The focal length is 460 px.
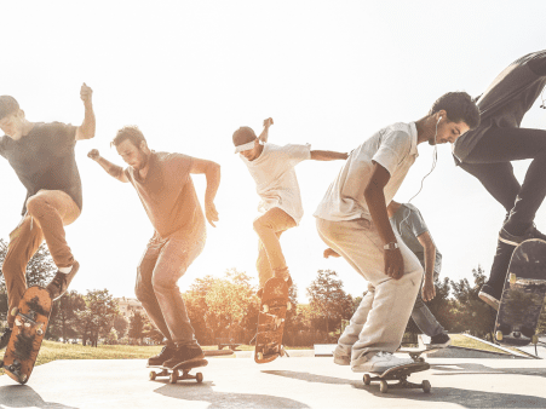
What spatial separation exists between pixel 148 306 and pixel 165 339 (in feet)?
1.26

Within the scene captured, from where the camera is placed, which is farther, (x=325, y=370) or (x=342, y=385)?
(x=325, y=370)

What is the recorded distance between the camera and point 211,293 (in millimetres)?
26826

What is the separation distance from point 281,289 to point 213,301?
839 inches

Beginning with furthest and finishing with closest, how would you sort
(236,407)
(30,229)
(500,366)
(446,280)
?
(446,280) > (500,366) > (30,229) > (236,407)

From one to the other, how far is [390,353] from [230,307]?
23231 mm

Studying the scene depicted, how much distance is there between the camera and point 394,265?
308 centimetres

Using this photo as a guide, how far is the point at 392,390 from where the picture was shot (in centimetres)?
321

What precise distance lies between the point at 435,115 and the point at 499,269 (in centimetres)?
165

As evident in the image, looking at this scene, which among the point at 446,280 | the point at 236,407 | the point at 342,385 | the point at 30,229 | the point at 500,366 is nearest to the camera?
the point at 236,407

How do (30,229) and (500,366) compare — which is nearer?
(30,229)

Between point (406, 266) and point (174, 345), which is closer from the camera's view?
point (406, 266)

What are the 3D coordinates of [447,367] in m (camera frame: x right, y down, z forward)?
(2.24, 2.09, 5.85)

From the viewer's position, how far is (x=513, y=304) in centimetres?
392

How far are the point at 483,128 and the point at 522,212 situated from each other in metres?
0.80

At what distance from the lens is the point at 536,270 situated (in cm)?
391

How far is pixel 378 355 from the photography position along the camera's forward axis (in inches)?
122

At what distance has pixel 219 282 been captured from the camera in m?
27.1

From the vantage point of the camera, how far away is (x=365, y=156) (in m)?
3.42

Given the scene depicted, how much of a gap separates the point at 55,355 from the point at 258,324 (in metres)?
6.36

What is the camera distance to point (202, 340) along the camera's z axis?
26220 mm

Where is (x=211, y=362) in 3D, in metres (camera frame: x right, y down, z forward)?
(-0.88, 2.26, 6.69)

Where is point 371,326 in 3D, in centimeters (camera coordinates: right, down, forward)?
(68, 84, 318)
